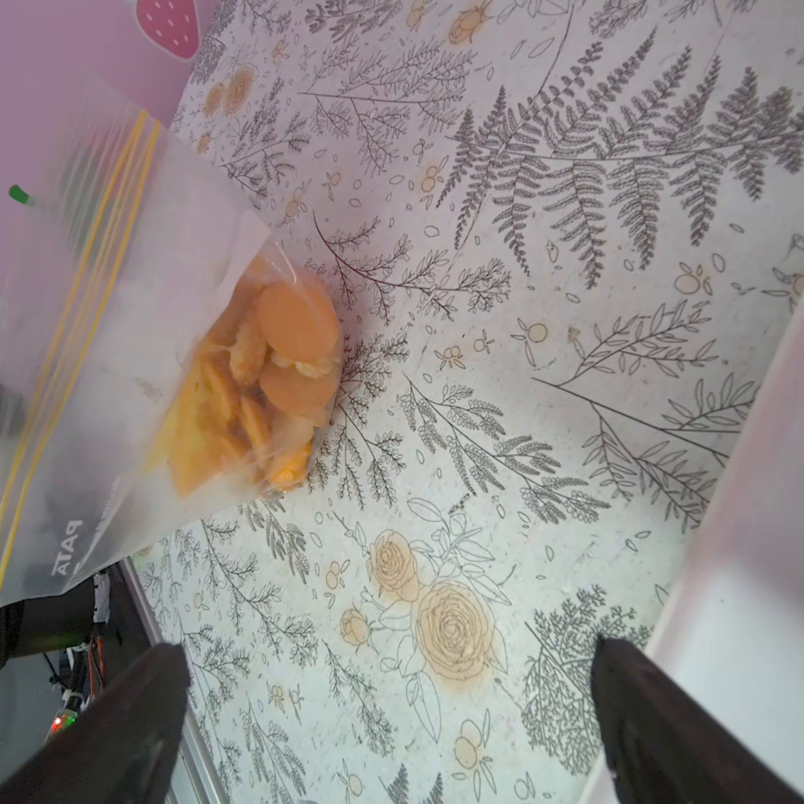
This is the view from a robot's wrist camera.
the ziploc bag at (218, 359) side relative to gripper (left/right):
Left
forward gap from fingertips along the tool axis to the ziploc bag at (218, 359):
0.141 m
